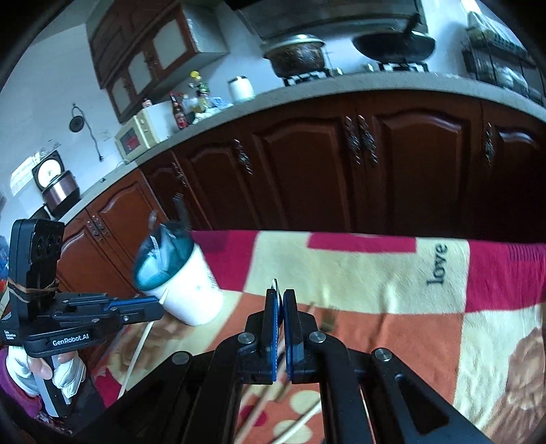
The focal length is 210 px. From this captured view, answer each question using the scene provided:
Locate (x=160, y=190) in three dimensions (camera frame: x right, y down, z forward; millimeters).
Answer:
(-692, -314, 1105)

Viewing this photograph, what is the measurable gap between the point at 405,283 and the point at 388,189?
0.459 m

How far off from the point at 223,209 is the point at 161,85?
1.018 metres

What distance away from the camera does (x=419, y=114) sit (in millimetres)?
389

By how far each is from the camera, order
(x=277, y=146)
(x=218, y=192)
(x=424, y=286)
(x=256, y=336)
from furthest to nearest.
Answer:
(x=218, y=192) > (x=277, y=146) > (x=424, y=286) > (x=256, y=336)

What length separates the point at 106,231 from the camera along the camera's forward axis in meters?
0.902

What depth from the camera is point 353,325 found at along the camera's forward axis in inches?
9.64

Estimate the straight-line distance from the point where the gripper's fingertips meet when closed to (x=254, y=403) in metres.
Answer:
0.173

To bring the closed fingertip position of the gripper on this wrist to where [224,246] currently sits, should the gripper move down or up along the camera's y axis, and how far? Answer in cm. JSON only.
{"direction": "up", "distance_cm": 3.0}

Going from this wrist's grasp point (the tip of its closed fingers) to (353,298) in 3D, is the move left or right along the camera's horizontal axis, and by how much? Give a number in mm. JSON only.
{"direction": "right", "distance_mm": 107}

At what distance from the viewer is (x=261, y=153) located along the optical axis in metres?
0.700

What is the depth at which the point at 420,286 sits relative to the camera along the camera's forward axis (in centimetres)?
22.6

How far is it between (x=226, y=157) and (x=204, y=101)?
1.350 ft

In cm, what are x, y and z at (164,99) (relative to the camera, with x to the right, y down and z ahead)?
(-89.8, -116.4, 124.7)

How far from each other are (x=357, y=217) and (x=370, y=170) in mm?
192

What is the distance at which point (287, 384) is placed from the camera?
0.692 feet

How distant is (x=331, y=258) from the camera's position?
29.7 centimetres

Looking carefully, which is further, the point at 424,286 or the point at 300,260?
the point at 300,260

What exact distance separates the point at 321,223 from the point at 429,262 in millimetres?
594

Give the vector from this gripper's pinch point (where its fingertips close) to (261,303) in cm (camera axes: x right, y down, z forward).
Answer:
(-2.3, 5.8, 19.2)

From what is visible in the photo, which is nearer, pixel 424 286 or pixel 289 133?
pixel 424 286

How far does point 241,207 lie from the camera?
932mm

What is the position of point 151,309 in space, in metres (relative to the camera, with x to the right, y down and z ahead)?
(-0.115, 0.062, 0.165)

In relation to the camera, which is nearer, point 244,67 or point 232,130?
point 232,130

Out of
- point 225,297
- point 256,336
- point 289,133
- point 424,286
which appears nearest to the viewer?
point 256,336

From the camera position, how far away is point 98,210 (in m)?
0.844

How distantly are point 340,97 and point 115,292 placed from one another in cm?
142.0
